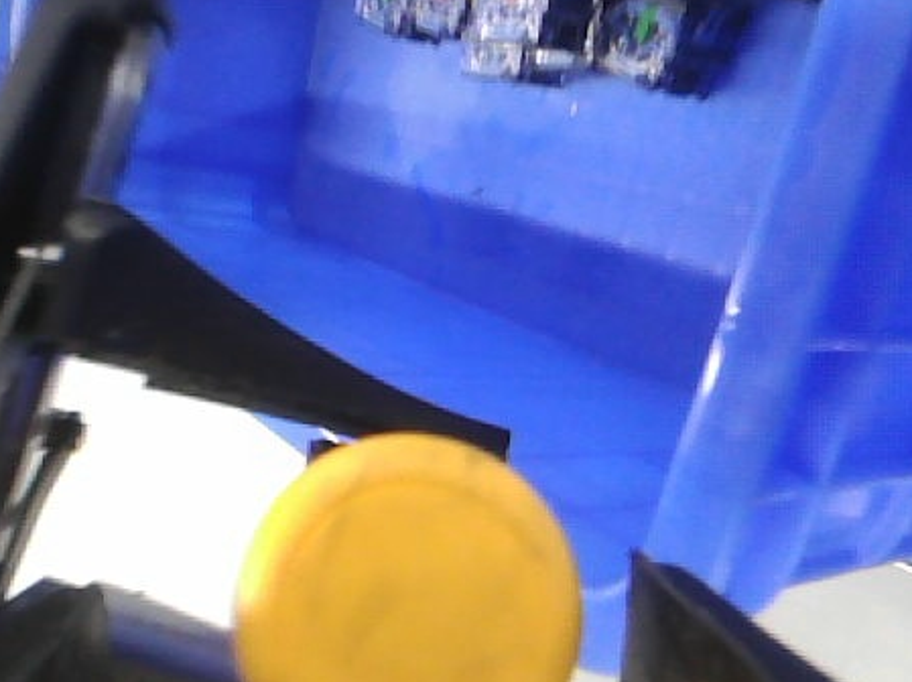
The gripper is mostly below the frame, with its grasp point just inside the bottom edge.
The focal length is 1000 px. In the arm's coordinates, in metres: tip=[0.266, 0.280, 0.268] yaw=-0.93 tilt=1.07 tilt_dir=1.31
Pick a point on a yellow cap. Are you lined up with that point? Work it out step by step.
Yellow cap: pixel (407, 642)
Going straight down, the gripper lands at: (370, 651)
Gap right in the image: about 0.012 m
Gap up in the image: about -0.001 m
Image right, in the arm's axes = (cos(yaw), sin(yaw)) = (cos(-0.93), sin(-0.93)) = (0.598, -0.802)
Image up, in the arm's axes = (-sin(yaw), cos(yaw)) = (0.802, 0.598)
Move = gap right * image right + gap up * image up = 0.012 * (0.598, -0.802) + (-0.001) * (0.802, 0.598) = (0.006, -0.010) m
Target = tip + move = (0.266, 0.280) + (0.006, -0.010) = (0.272, 0.270) m
Distance to move = sqrt(0.006^2 + (-0.010)^2) = 0.012 m
Lined up (within 0.02 m)? 0.012 < 0.02, so yes
